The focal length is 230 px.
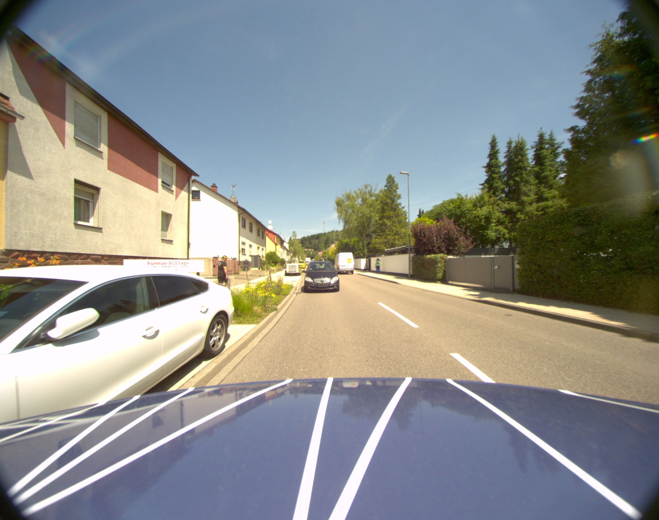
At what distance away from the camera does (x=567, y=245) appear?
23.0 ft

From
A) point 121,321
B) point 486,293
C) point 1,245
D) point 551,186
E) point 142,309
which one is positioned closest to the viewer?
point 121,321

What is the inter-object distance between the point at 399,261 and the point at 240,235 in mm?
16765

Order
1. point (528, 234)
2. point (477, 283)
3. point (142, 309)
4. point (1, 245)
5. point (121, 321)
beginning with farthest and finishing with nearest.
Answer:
point (477, 283) → point (528, 234) → point (1, 245) → point (142, 309) → point (121, 321)

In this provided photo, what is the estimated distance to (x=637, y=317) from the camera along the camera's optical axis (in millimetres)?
5463

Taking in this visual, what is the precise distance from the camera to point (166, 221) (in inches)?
494

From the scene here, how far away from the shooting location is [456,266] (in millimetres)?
13166

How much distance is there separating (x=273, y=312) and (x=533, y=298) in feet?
29.1

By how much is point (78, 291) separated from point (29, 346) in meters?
0.72

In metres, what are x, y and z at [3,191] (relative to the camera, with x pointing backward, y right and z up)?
(-5.70, -8.06, 1.74)

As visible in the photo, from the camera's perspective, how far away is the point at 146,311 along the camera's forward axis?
243 cm

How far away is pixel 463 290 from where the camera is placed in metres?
12.0

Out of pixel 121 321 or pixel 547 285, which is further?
pixel 547 285

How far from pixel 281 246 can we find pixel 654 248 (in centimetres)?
5818

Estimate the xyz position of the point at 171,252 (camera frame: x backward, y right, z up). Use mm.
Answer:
(-12659, -8682, 542)

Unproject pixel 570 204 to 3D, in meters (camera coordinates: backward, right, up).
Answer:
(-9.22, 9.55, 2.34)

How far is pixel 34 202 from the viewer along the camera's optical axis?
6351mm

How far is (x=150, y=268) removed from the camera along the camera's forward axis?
9.83 m

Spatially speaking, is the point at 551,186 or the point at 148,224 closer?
the point at 148,224

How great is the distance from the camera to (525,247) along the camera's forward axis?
27.4ft

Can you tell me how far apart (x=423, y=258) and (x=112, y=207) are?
16.5m

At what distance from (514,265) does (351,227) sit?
92.8 feet

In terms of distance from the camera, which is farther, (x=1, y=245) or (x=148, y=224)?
(x=148, y=224)
